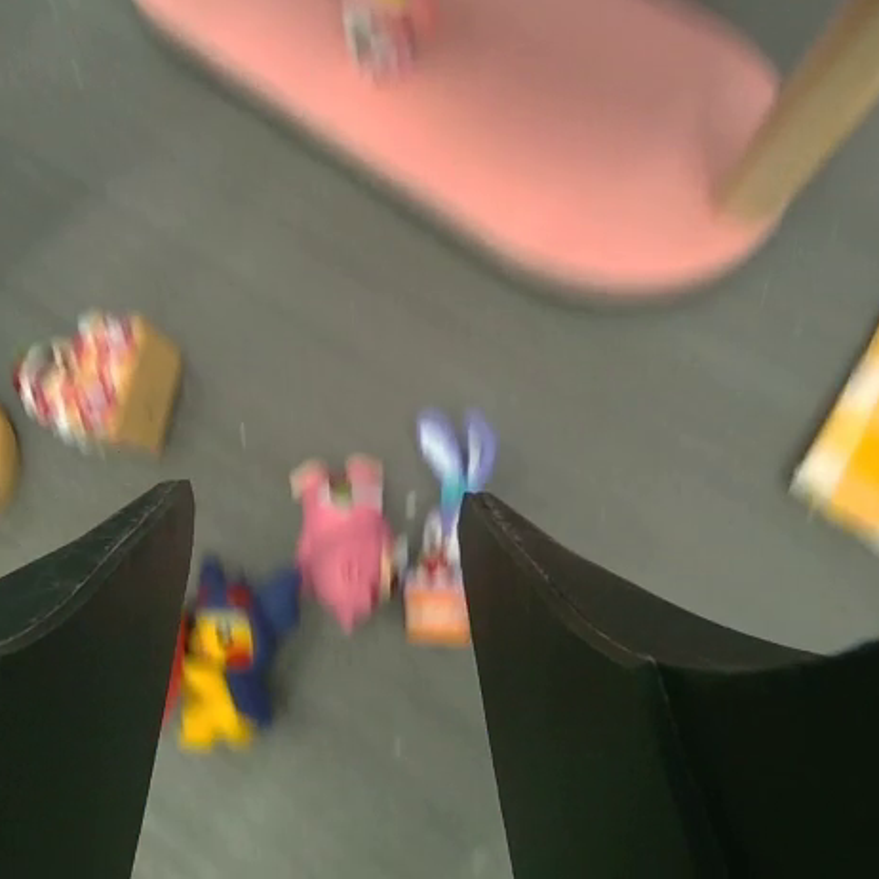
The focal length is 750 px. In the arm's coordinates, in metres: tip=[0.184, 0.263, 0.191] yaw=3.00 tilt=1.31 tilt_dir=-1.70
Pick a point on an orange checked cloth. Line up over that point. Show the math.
Orange checked cloth: at (872, 468)
Going straight down, the gripper lands at: (347, 638)
Offset right in the picture ≈ 0.224 m
Offset up in the picture ≈ 0.067 m
Picture right, in the arm's axes = (cos(yaw), sin(yaw)) = (cos(3.00), sin(3.00)) = (-0.990, 0.141)
Picture up, in the arm's axes = (-sin(yaw), cos(yaw)) = (-0.141, -0.990)
Move = offset right · picture right + offset up · picture up = 0.224 · (-0.990, 0.141) + 0.067 · (-0.141, -0.990) = (-0.231, -0.035) m
New position = tip + move = (0.184, 0.263) + (-0.231, -0.035) = (-0.047, 0.228) m
Distance to move = √((-0.231)² + (-0.035)²) = 0.234 m
Already lined up (within 0.02 m)? 0.234 ≥ 0.02, so no
